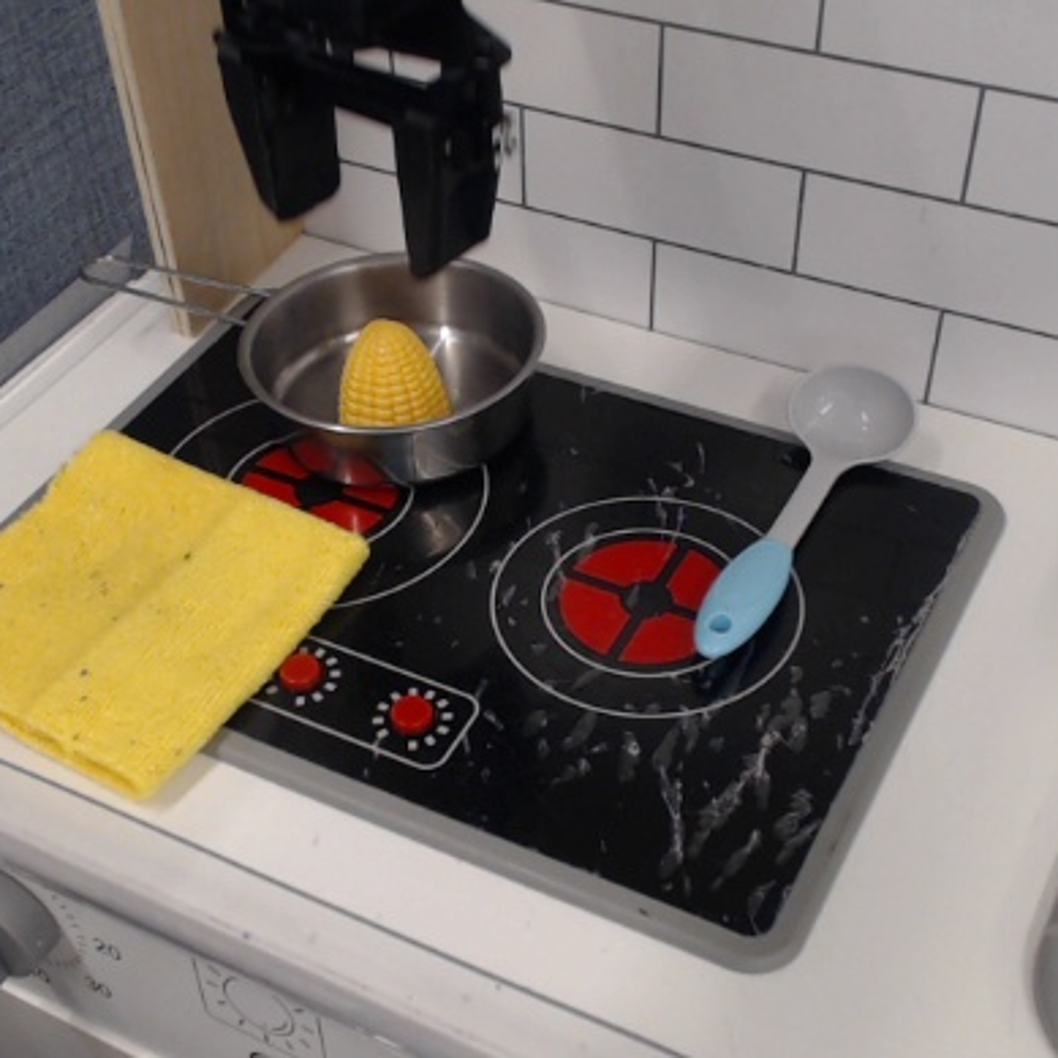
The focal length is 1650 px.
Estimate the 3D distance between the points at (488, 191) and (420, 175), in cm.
2.8
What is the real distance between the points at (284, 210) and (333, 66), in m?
0.048
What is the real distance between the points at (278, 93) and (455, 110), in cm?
6.8
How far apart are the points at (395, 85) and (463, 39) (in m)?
0.031
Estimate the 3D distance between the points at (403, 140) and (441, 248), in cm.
3.2
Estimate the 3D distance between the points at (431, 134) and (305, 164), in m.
0.075
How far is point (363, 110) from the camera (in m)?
0.442
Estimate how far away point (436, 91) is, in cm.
41.9
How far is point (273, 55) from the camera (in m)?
0.456
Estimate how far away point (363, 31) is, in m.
0.420
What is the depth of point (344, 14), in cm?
41.6
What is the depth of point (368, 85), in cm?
43.8
